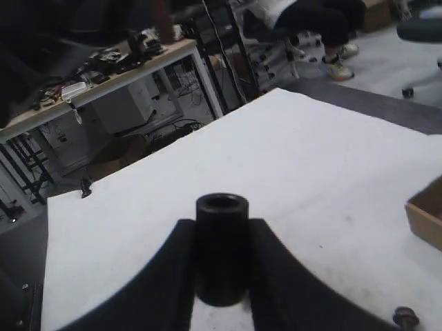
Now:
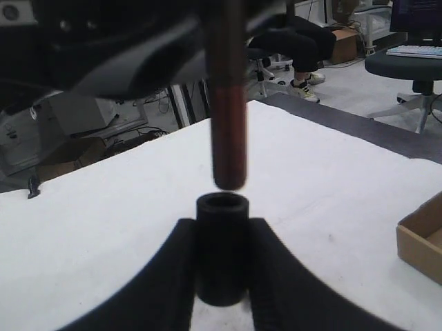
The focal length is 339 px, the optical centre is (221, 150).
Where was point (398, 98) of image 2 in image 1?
[439, 64]
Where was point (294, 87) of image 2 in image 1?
[326, 63]
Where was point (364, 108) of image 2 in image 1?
[402, 78]
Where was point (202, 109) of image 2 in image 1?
[234, 98]
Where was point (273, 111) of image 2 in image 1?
[296, 97]
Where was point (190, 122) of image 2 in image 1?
[224, 112]
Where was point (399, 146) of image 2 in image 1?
[419, 123]
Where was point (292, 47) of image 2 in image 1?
[318, 23]
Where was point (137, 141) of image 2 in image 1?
[173, 136]
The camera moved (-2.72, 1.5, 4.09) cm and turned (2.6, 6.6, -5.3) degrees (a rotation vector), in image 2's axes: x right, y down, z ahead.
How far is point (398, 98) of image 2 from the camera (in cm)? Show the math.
Match in image 1: (439, 64)
Lens distortion: small
Without the rotation = (439, 64) rotated by (-2.6, -6.6, 5.3) degrees = (391, 102)
Disparity in x = 391 - 398 = -7 px, too small to triangulate
Depth by eye ≈ 221.6 cm
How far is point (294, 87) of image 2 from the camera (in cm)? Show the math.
Match in image 1: (326, 63)
Lens distortion: small
Without the rotation = (326, 63) rotated by (-2.6, -6.6, 5.3) degrees = (290, 89)
Disparity in x = 290 - 294 = -4 px, too small to triangulate
Depth by eye ≈ 263.8 cm
